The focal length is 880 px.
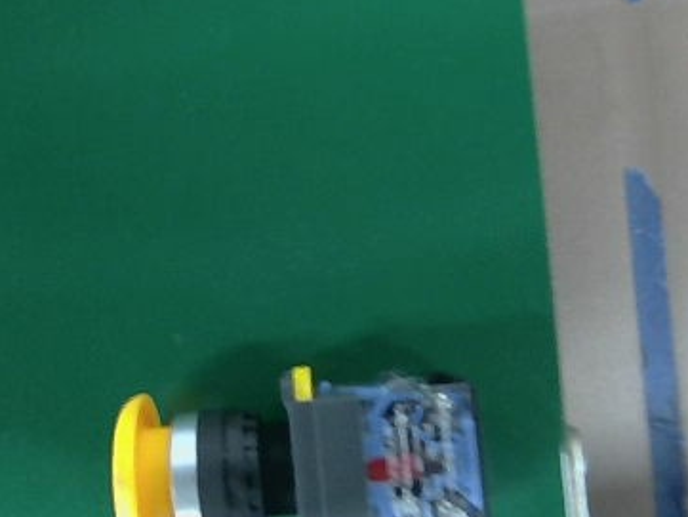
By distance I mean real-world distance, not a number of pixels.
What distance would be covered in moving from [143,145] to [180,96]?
0.015 meters

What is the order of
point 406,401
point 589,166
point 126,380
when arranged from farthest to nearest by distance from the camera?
point 589,166 → point 126,380 → point 406,401

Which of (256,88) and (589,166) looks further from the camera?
(589,166)

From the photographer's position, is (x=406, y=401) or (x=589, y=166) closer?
(x=406, y=401)

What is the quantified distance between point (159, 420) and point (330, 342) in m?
0.045

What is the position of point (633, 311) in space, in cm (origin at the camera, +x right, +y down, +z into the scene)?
(8.9, 1.7, 28.1)

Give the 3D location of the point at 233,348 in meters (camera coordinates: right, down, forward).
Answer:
(-0.027, 0.022, 0.211)

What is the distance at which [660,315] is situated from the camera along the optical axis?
281mm

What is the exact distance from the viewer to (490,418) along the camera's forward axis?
0.207 meters

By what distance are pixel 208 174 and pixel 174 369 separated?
0.158ft

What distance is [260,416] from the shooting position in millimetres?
205

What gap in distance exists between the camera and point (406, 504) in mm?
185

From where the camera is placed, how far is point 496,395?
8.16 inches

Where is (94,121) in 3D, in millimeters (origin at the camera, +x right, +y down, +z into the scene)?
(-62, -34, 217)

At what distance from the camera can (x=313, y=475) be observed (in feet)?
0.608

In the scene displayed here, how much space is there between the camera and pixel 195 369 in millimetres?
211

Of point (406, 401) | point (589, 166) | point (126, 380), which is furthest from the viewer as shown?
point (589, 166)

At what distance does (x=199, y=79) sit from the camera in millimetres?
217

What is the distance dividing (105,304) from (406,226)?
7.5 centimetres

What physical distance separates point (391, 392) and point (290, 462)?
27mm

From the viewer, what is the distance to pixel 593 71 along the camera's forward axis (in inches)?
11.22

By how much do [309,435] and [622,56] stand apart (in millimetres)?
169
